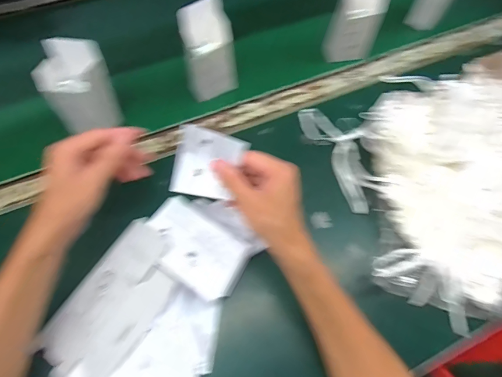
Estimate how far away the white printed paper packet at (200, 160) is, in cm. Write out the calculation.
Opposite edges: (180, 131), (250, 147)
Actual size ≈ 8.3 cm
Size in the image = √((250 − 180)² + (147 − 131)²) = 72 px
Focal length ≈ 350 px
Depth = focal length × actual size / size in the image = 350 × 8.3 / 72 = 40.3 cm
